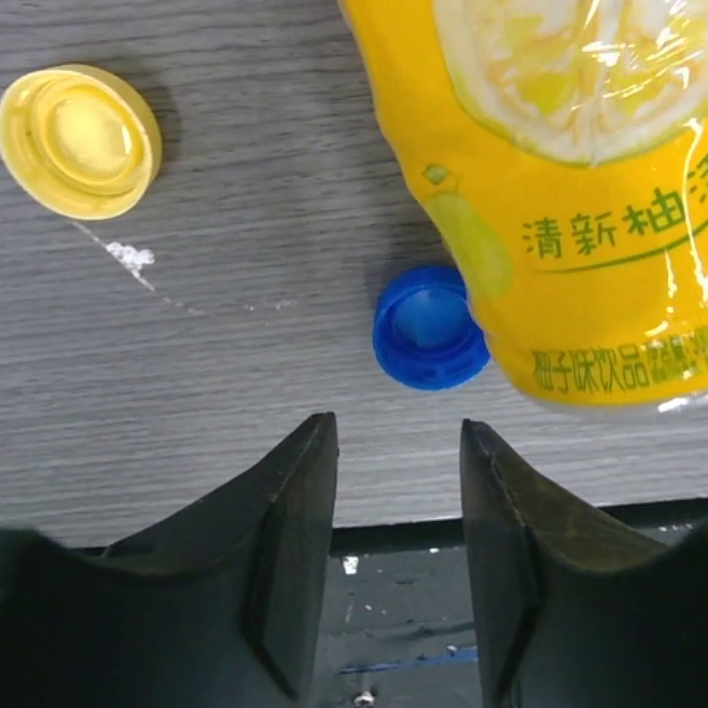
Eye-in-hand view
Would the yellow bottle seen at [615, 133] have to move leftward in the image to sit directly above or below the blue cap seen at [429, 345]?
Yes.

If the yellow bottle seen at [615, 133] were picked up and set down right beside the yellow cap seen at [77, 126], would it have moved mostly toward the camera or away from the camera?
Away from the camera.

From the viewpoint of someone standing in front of the camera but facing away from the lens, on which side, left or right, does the yellow bottle seen at [615, 133] sit relative to the yellow cap seen at [77, 126]?
Right.

If a robot misplaced the yellow cap seen at [77, 126] onto the blue cap seen at [429, 345]'s location, which direction in the image fixes it, left or right?
Left.

